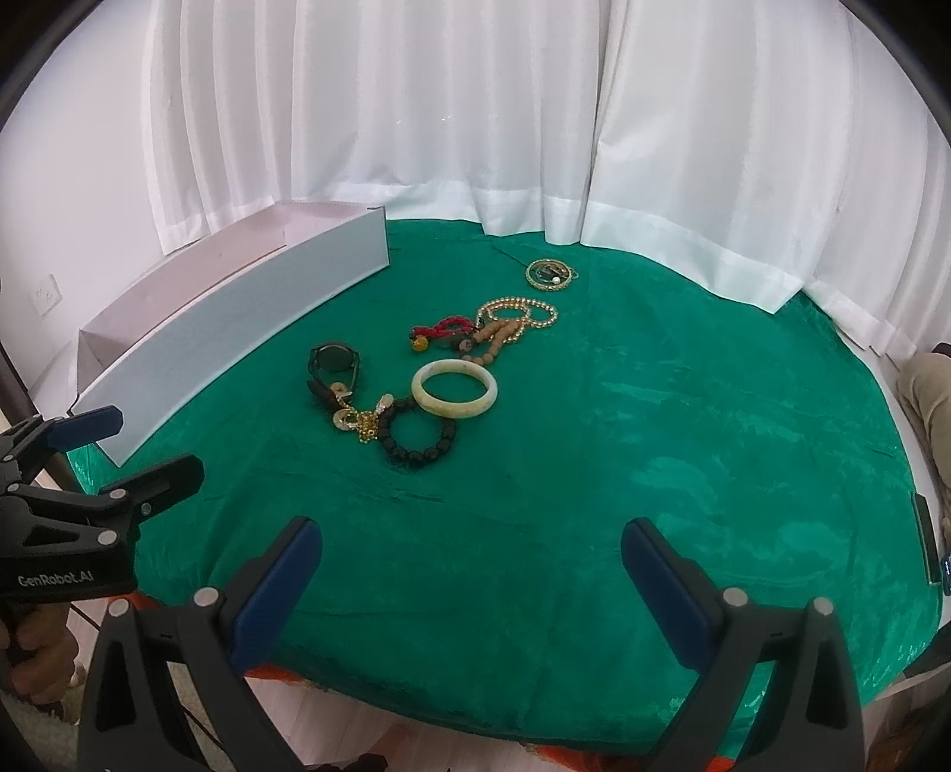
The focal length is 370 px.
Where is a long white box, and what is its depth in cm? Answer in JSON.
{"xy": [238, 324], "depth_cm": 35.6}
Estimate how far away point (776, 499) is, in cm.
25.2
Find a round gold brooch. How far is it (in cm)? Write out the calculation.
Position in the image: (550, 274)
Edge pixels: (525, 272), (574, 278)
Span in the image = sqrt((574 - 525)^2 + (278 - 272)^2) = 49 px
True span ≈ 7.2 cm
Depth = focal length * true span / span in the image = 370 * 7.2 / 49 = 54.4 cm
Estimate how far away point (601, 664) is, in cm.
17.9
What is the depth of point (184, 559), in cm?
20.9
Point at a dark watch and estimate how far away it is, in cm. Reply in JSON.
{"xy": [334, 361], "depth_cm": 34.9}
